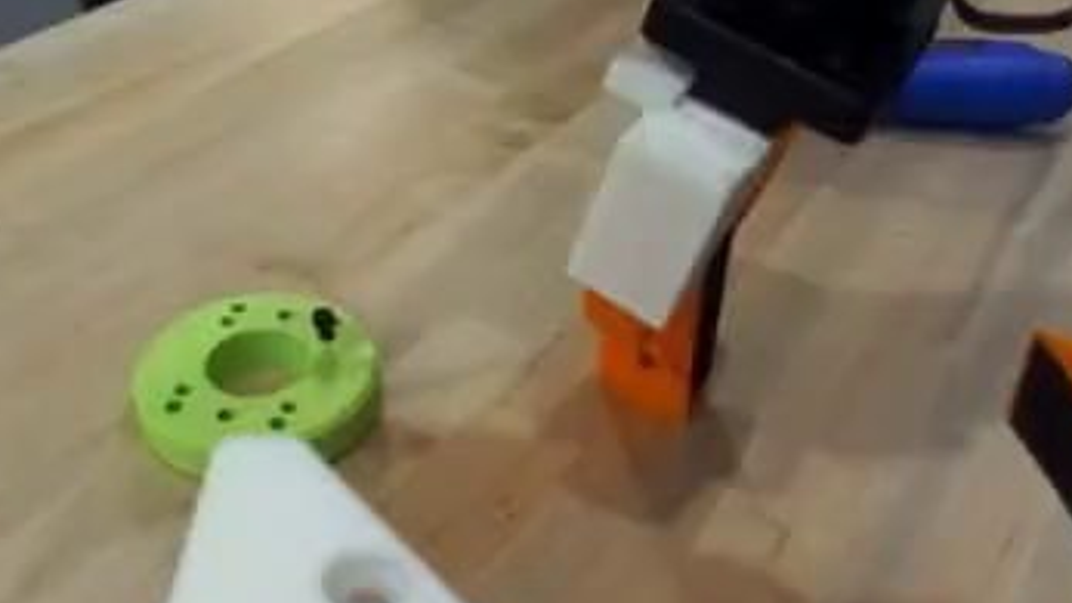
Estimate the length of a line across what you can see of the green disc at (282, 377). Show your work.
True span ≈ 8.7 cm
Edges: (135, 391), (378, 368)
Apparent span = √((378 - 135)² + (391 - 368)²) = 244 px
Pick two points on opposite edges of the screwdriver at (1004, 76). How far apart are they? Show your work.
True span ≈ 4.6 cm
Edges: (1004, 41), (1004, 131)
Apparent span = 131 - 41 = 90 px
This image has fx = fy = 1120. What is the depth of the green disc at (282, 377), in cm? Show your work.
Depth = focal length · true span / apparent span = 1120 · 8.7 / 244 = 39.9 cm
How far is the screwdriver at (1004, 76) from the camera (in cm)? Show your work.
Depth = focal length · true span / apparent span = 1120 · 4.6 / 90 = 57.2 cm
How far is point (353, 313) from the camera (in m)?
0.47
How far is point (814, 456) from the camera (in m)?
0.41
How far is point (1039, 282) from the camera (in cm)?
49.6
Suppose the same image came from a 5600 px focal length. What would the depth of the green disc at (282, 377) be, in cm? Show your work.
Depth = focal length · true span / apparent span = 5600 · 8.7 / 244 = 199.7 cm
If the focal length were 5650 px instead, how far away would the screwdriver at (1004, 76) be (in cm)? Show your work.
Depth = focal length · true span / apparent span = 5650 · 4.6 / 90 = 288.8 cm
